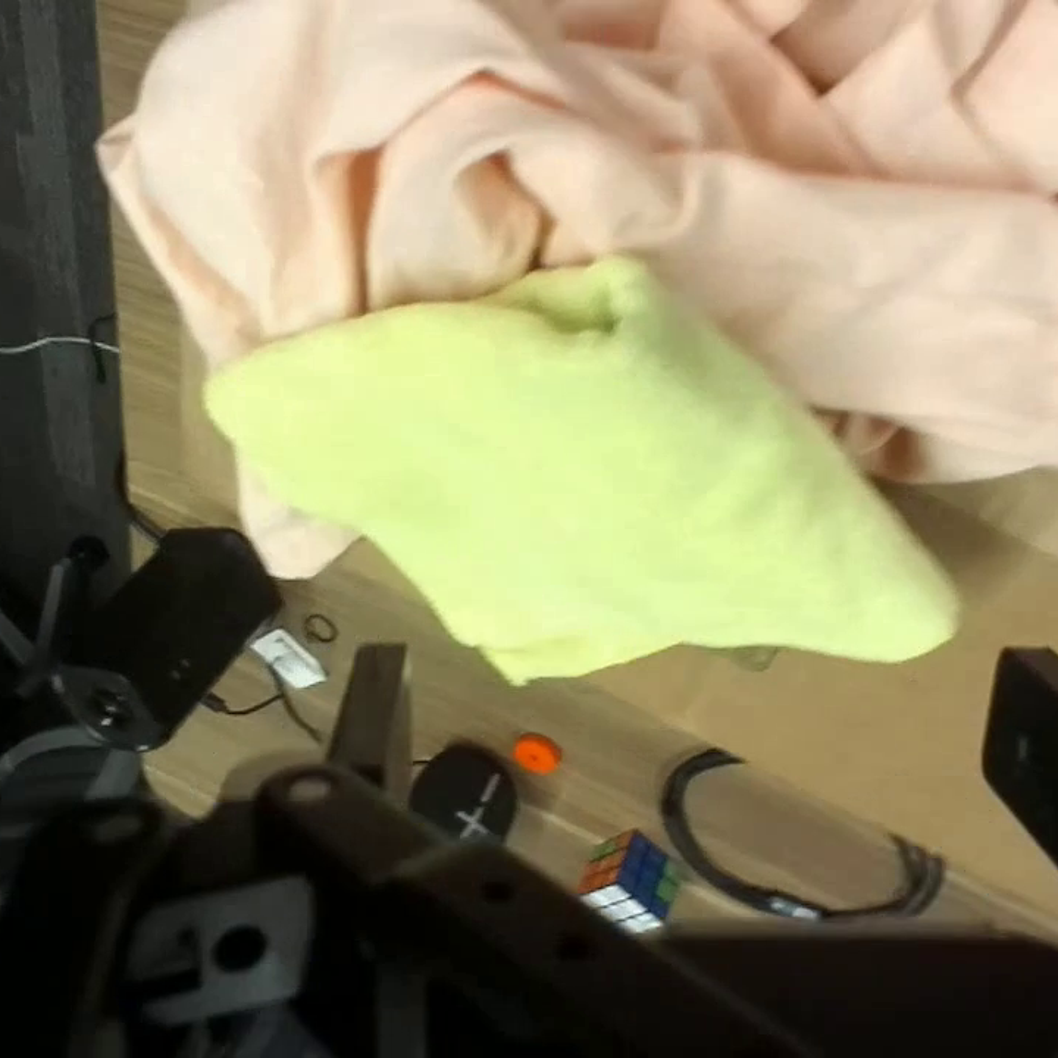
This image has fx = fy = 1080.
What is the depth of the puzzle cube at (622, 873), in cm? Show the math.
Real span: about 8.0 cm
Edges: (592, 853), (670, 906)
Apparent span = sqrt((670 - 592)^2 + (906 - 853)^2) = 94 px
Depth = focal length * real span / apparent span = 1080 * 8.0 / 94 = 91.9 cm
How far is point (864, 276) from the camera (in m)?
0.226
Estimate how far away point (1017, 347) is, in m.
0.235
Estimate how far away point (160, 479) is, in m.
0.908
